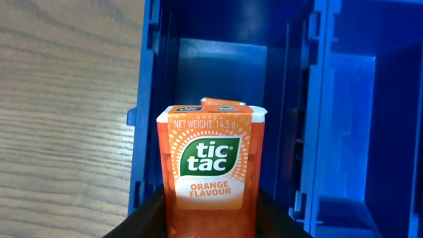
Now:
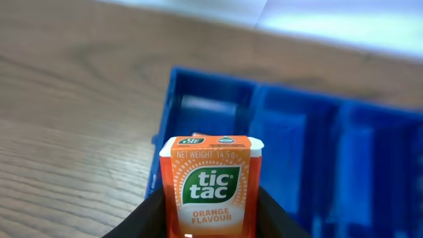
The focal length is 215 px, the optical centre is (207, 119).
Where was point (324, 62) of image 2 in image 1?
out of view
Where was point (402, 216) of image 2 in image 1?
out of view
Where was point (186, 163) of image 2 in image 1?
moved
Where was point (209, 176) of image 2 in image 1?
moved
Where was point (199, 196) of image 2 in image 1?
moved
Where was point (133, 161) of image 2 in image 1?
[117, 145]
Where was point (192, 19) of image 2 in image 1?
out of view
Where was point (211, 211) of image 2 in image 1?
moved
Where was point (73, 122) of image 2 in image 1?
[19, 94]
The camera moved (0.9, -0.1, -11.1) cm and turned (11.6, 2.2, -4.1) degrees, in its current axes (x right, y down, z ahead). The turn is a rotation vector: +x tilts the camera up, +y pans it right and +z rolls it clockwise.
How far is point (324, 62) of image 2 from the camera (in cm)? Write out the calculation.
Same point in image 1: out of view, so can't triangulate
Depth ≈ 36.8 cm
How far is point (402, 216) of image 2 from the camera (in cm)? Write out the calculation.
Same point in image 1: out of view, so can't triangulate
Depth ≈ 25.2 cm
